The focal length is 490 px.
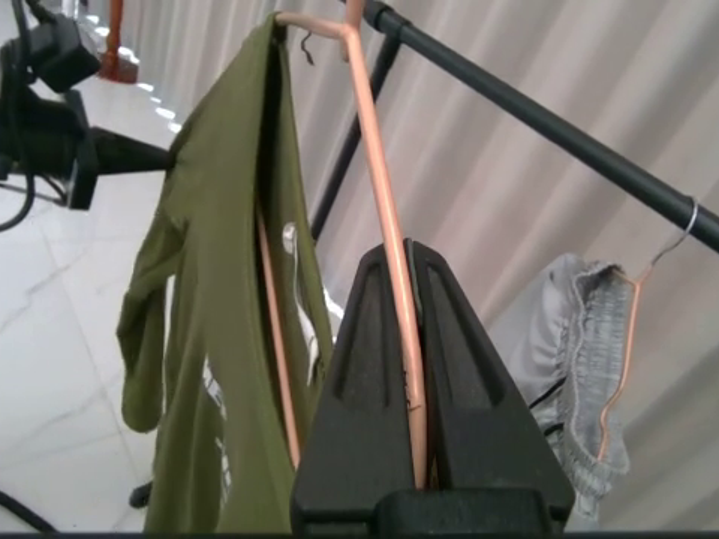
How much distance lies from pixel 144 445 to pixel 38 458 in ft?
0.736

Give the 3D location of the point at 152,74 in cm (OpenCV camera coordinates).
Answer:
(-112.1, -105.7, 259.7)

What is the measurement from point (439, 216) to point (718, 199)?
67.0 centimetres

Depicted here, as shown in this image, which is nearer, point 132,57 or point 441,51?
point 441,51

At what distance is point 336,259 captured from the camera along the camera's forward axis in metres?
1.764

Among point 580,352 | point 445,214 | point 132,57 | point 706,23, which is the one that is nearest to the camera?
point 580,352

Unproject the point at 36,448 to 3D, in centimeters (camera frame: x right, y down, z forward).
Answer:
(-74.0, 41.1, 109.3)

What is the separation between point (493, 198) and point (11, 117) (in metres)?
1.099

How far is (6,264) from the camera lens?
1.472 metres

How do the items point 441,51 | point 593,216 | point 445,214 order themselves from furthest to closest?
point 445,214
point 593,216
point 441,51

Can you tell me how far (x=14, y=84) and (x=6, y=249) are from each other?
1.445 m

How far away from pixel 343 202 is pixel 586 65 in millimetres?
873

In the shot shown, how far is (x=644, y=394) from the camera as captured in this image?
105.4 centimetres

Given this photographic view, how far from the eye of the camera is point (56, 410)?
1177 millimetres

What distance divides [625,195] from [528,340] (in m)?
0.622

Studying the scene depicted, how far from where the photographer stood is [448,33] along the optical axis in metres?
1.289

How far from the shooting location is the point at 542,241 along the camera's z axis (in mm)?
1185

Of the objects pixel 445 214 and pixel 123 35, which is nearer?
pixel 445 214

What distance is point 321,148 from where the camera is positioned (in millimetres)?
1710

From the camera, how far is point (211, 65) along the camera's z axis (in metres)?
2.163

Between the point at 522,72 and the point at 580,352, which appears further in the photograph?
the point at 522,72

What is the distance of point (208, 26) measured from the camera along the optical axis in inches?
84.35

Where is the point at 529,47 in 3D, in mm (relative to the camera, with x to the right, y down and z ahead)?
(403, -526, 1139)
